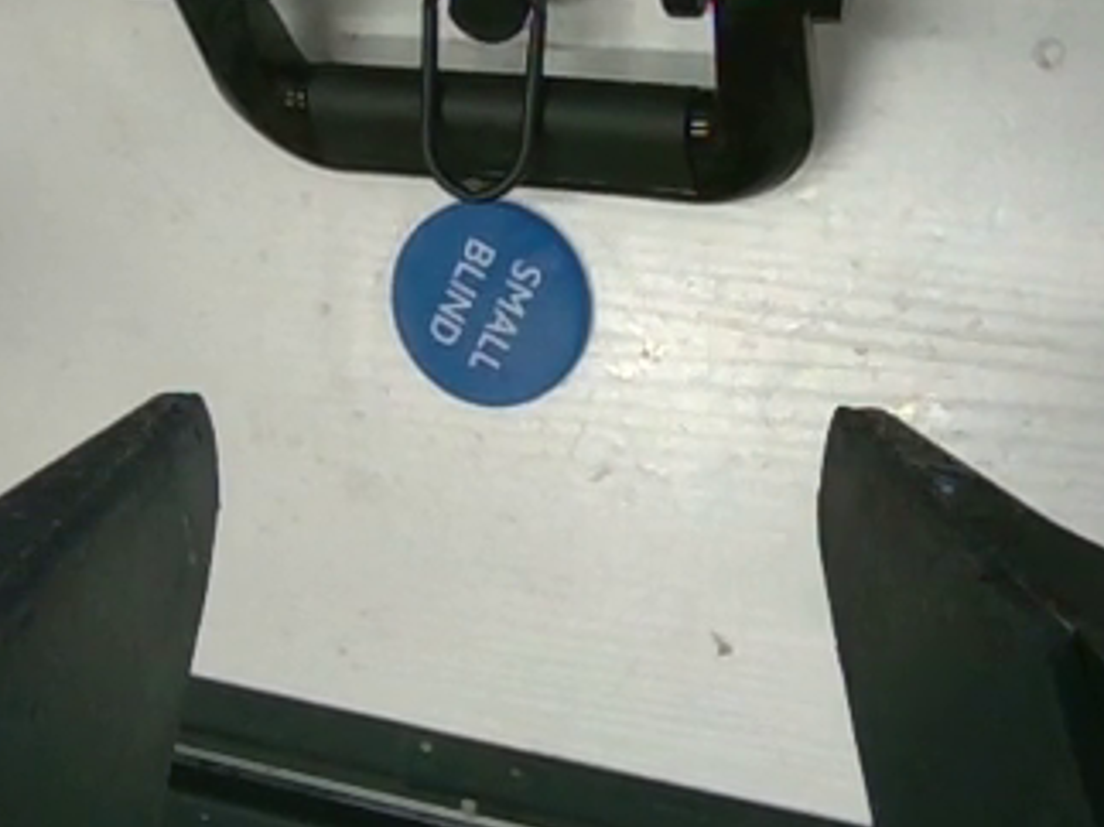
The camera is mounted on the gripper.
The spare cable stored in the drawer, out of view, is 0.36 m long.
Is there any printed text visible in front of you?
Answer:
Yes, there is printed text in view.
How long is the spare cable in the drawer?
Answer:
0.36 m
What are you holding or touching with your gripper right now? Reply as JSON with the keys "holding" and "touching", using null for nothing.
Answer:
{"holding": null, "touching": null}
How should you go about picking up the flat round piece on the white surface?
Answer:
Bring your fingertips down close to the surface and grip it gently by its edges, taking care not to catch the black loop beside it.
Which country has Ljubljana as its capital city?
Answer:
Ljubljana is the capital of Slovenia.
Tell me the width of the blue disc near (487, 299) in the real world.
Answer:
Around 4.9 cm, I'd say.
